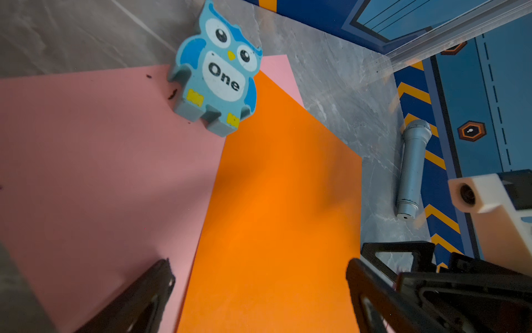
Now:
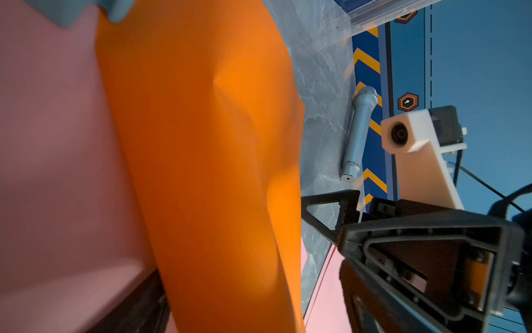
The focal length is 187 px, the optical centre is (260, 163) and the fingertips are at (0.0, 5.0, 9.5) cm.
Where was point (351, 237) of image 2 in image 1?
[407, 283]
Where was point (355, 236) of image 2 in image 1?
[411, 282]
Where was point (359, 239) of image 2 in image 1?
[415, 285]
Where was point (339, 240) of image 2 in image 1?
[397, 284]
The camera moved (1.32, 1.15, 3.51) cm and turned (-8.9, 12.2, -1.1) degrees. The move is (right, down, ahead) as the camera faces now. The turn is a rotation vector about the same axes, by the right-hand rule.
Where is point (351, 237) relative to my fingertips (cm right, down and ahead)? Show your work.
Match in image 1: (407, 283)
Lens distortion: small
Corrected for the turn = (407, 283) rotated by (8.9, -12.2, 1.1) degrees = (342, 236)
Shift in x = 342 - 351 = -9 px, too small to triangulate
Depth by eye ≈ 10.8 cm
Right of the camera ≈ 5.3 cm
Down from the camera ≈ 4.0 cm
Offset = (right, down, depth) - fingertips = (5.3, 4.0, 10.8) - (0.0, 5.0, 9.5) = (5.3, -1.0, 1.3) cm
Between the fingers? no
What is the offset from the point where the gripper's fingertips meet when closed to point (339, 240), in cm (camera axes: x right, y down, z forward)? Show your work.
Match in image 1: (397, 284)
Lens distortion: small
Corrected for the turn = (397, 284) rotated by (8.9, -12.2, 1.1) degrees = (334, 237)
Shift in x = 334 - 339 = -5 px, too small to triangulate
Depth by eye ≈ 11.1 cm
Right of the camera ≈ 4.7 cm
Down from the camera ≈ 4.3 cm
Offset = (right, down, depth) - fingertips = (4.7, 4.3, 11.1) - (0.0, 5.0, 9.5) = (4.7, -0.7, 1.6) cm
Between the fingers? no
